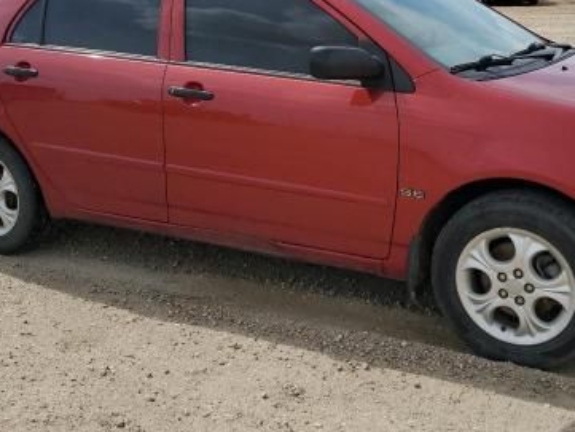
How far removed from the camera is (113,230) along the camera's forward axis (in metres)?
5.23

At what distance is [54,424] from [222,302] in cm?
116

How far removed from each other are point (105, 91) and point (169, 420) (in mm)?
1712

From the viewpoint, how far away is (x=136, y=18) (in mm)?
4155

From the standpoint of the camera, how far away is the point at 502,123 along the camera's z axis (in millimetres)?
3181

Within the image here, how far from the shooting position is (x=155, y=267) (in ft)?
15.2

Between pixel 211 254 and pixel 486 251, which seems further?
pixel 211 254

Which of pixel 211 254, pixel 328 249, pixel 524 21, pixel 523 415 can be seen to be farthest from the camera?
pixel 524 21

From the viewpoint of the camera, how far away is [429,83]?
132 inches

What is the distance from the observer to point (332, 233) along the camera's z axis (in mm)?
3650

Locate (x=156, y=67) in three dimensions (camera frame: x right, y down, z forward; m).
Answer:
(-0.62, -0.70, 4.00)

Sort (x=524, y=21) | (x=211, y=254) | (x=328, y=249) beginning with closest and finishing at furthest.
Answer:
1. (x=328, y=249)
2. (x=211, y=254)
3. (x=524, y=21)

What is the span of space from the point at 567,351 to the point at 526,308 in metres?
0.22

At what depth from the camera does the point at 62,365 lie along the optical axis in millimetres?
3602

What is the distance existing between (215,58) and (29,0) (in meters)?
1.29

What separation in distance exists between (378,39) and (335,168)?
569 millimetres

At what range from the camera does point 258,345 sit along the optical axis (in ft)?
12.1

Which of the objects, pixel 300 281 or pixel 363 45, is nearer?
pixel 363 45

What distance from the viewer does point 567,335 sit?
10.5 ft

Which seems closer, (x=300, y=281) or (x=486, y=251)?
(x=486, y=251)

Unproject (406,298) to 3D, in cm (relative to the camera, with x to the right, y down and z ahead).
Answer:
(58, 40, 410)

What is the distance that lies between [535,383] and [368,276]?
130 cm

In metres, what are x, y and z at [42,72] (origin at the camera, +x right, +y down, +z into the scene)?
(-1.25, -0.73, 4.35)
